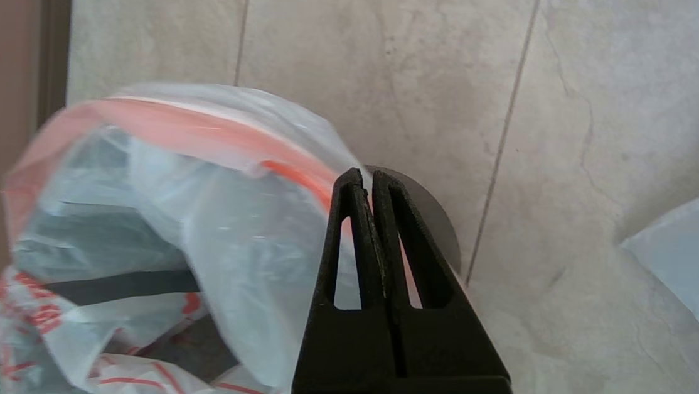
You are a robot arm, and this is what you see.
<question>Is the spot at (66, 280) less than 9 cm out from the lens? Return a boolean.</question>
<answer>false</answer>
<question>Measure the straight-line distance from the spot at (529, 166) to the spot at (133, 41). In cm, please.</question>
<answer>Estimated: 52.5 cm.</answer>
<question>Is the spot at (589, 134) less than 20 cm away from where the picture was taken? Return a boolean.</question>
<answer>false</answer>
<question>The spot at (518, 0) or the spot at (133, 41): which one is farther away from the camera?</question>
<answer>The spot at (133, 41) is further.</answer>
<question>How much distance separates the camera from the spot at (391, 83), in cm?</question>
<answer>Estimated at 41.3 cm.</answer>
<question>What distance separates the spot at (589, 134) from the spot at (426, 35), in cm?</question>
<answer>I'd say 17.5 cm.</answer>
<question>What distance separates the spot at (426, 35) from the camera, in cm?</question>
<answer>It's 39.8 cm away.</answer>
<question>Estimate the real-world distance between the spot at (391, 83) and the spot at (518, 0). In cm, please.</question>
<answer>I'd say 13.5 cm.</answer>
